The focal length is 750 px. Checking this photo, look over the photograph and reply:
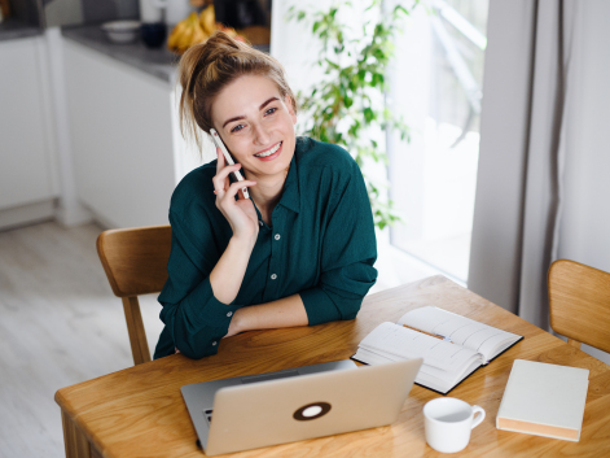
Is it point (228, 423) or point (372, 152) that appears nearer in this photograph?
point (228, 423)

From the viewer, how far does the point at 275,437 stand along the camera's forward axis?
1126 mm

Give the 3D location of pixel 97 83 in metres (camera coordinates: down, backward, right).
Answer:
(-0.64, -3.35, -0.91)

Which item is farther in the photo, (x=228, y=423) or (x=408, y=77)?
(x=408, y=77)

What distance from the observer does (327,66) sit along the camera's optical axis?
2.75 metres

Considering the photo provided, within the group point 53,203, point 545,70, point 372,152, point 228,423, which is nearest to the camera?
point 228,423

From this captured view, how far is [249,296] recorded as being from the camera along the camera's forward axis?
1.59 m

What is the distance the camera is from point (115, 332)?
2867 mm

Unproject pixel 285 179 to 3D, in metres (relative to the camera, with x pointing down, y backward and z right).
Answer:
(-0.10, -1.57, -0.04)

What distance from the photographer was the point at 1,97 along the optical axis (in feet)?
11.5

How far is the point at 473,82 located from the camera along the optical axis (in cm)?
268

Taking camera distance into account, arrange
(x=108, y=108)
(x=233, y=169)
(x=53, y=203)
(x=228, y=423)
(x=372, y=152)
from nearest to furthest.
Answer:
(x=228, y=423) < (x=233, y=169) < (x=372, y=152) < (x=108, y=108) < (x=53, y=203)

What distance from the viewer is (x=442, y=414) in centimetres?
115

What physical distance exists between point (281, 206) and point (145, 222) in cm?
189

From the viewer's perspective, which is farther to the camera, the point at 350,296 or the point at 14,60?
the point at 14,60

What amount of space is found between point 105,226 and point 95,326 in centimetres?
98

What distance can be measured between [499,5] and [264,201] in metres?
0.90

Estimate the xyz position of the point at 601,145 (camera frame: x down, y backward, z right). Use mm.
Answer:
(-217, -1936, 777)

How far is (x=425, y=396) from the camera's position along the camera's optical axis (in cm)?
125

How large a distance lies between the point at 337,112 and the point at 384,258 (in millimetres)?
678

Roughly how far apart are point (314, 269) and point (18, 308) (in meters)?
1.89

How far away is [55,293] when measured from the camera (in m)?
3.16

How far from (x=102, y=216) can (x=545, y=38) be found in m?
2.45
